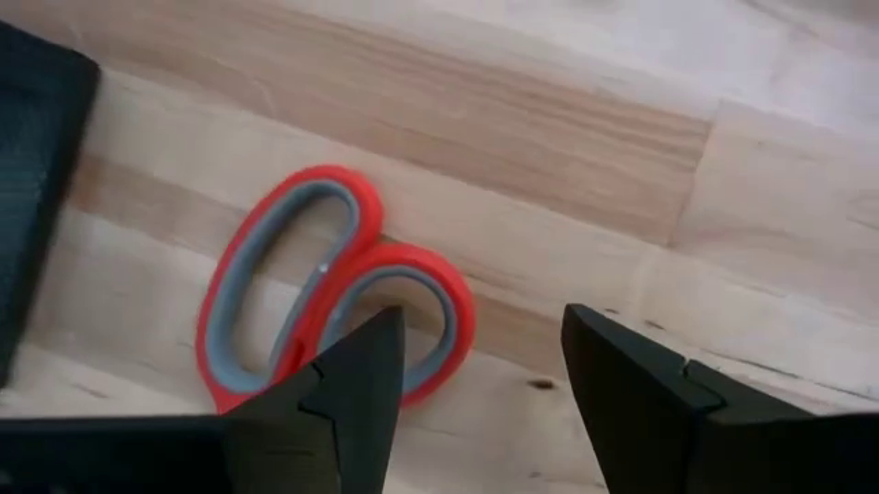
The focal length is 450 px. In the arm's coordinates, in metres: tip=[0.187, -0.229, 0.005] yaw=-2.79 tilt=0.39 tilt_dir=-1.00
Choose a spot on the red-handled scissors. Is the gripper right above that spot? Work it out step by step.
Red-handled scissors: at (364, 260)
Going straight down, the gripper lands at: (491, 313)
Offset right in the picture: about -0.035 m
Offset up in the picture: about 0.016 m
Picture right, in the arm's axes = (cos(yaw), sin(yaw)) = (cos(-2.79), sin(-2.79)) = (-0.939, -0.344)
Picture up, in the arm's axes = (-sin(yaw), cos(yaw)) = (0.344, -0.939)
Move = offset right * picture right + offset up * picture up = -0.035 * (-0.939, -0.344) + 0.016 * (0.344, -0.939) = (0.038, -0.003) m
New position = tip + move = (0.187, -0.229) + (0.038, -0.003) = (0.225, -0.232) m
Distance to move = sqrt(0.038^2 + (-0.003)^2) = 0.038 m
Lined up (within 0.02 m)? 0.038 >= 0.02, so no
